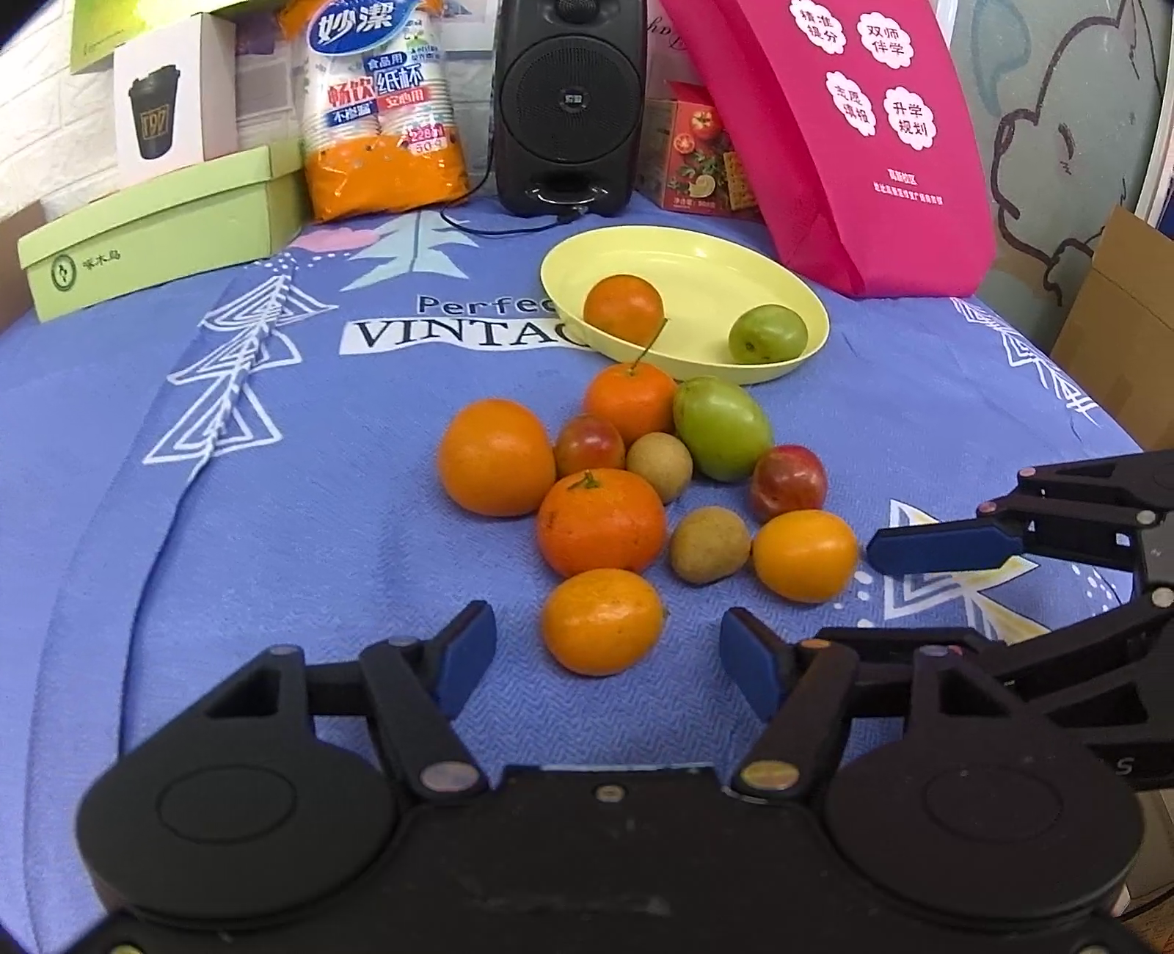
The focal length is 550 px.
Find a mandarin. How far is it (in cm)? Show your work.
Location: (495, 459)
Edge pixels: (496, 398), (496, 516)
Size in pixels = 516 − 398 = 118 px
Real size ≈ 4.2 cm
Distance from the camera = focal length × real size ÷ size in pixels = 550 × 4.2 ÷ 118 = 19.6 cm
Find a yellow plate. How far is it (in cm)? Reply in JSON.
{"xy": [706, 279], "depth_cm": 37.4}
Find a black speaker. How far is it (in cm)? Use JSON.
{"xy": [569, 74], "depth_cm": 35.3}
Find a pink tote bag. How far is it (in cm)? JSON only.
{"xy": [841, 104], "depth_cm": 36.7}
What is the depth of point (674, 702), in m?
0.150
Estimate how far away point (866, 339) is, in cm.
34.5
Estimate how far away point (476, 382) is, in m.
0.254
